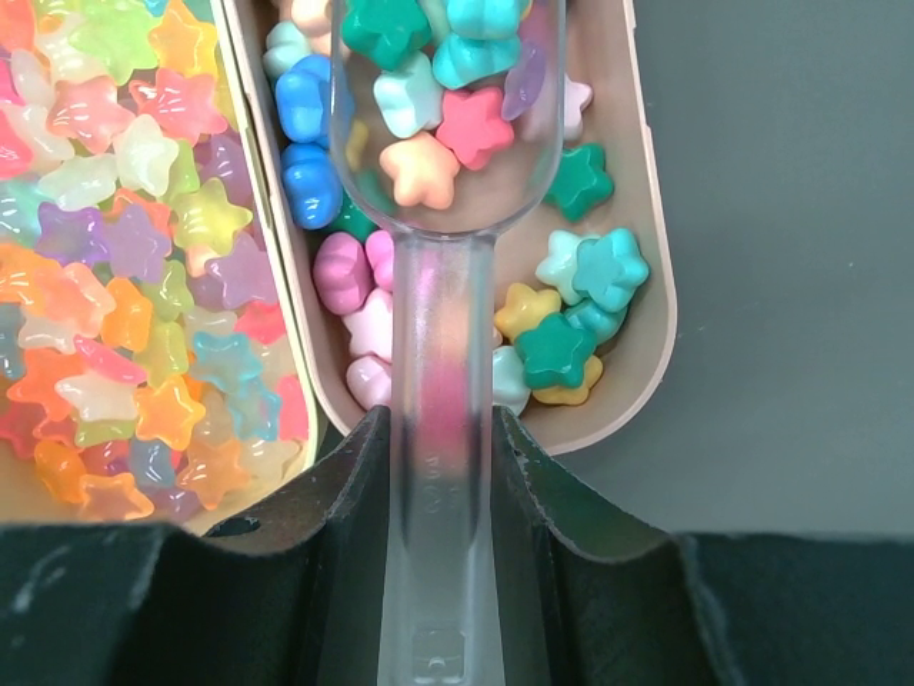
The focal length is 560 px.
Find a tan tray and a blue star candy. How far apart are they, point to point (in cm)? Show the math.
Tan tray: at (601, 25), depth ≈ 15.8 cm
Blue star candy: at (610, 272), depth ≈ 15.8 cm
Gap in the image plane ≈ 7.1 cm
Depth gap = 15.8 - 15.8 = 0.0 cm
Distance = √(gap in the image plane² + depth gap²) = √(7.1² + 0.0²) = 7.1 cm
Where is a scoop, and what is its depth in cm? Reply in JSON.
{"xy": [446, 199], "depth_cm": 12.1}
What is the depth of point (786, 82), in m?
0.19
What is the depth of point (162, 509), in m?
0.17
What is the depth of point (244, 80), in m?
0.14
